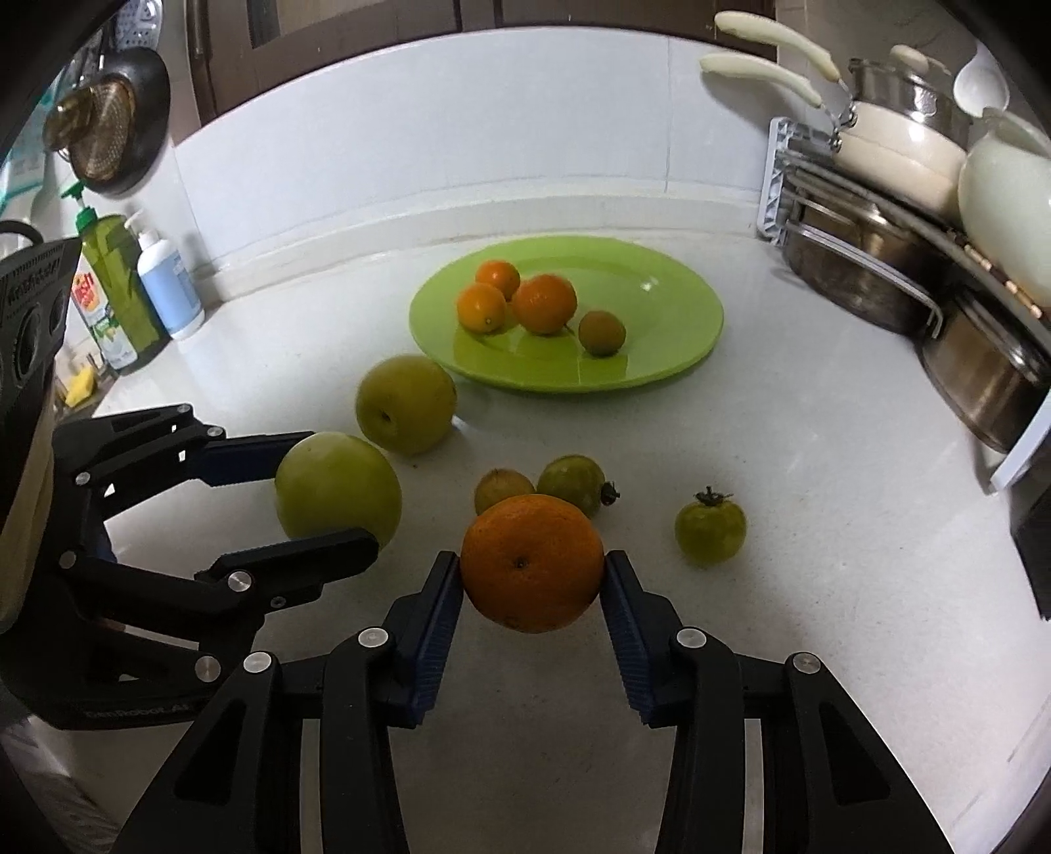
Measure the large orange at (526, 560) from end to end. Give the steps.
True size ≈ 4.0 cm
Opposite edges: (462, 544), (600, 580)
Size in pixels = √((600 - 462)² + (580 - 544)²) = 143 px
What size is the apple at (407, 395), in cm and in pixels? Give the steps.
True size ≈ 4.7 cm
Opposite edges: (394, 451), (417, 355)
Size in pixels = √((417 - 394)² + (451 - 355)²) = 99 px
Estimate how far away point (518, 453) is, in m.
0.200
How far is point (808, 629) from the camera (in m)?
0.128
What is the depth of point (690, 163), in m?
0.356
